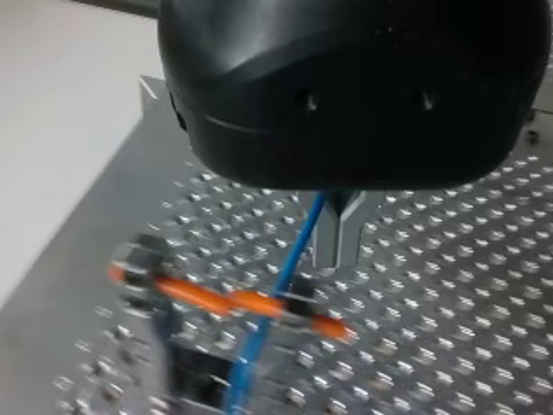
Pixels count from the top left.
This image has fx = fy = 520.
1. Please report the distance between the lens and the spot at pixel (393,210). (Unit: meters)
0.338
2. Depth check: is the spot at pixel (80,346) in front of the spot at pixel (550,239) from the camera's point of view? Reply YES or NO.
YES
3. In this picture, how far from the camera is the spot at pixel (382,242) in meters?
0.320
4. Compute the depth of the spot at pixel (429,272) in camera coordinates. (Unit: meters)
0.308
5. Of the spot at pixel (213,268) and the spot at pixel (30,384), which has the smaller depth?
spot at pixel (30,384)
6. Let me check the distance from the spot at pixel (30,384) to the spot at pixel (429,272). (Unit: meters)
0.217
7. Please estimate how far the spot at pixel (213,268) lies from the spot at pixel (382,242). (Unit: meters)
0.104
